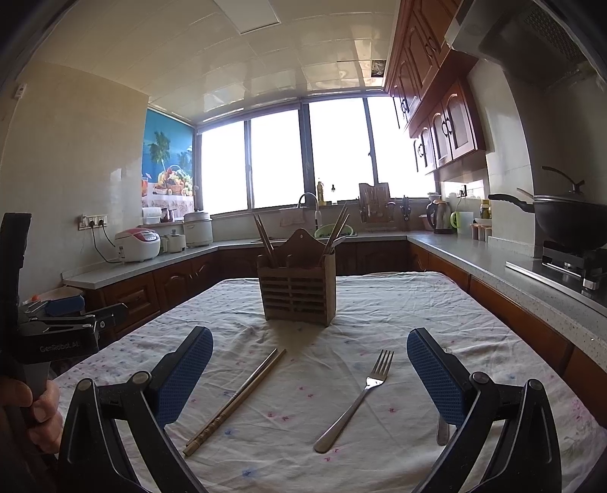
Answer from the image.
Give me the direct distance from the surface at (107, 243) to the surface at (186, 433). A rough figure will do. ~166 cm
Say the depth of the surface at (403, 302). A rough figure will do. ~51 cm
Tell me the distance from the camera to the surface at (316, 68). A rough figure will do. ~154 cm
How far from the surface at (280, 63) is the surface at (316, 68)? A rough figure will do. ~33 cm
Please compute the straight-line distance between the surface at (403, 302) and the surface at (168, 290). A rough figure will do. ~128 cm
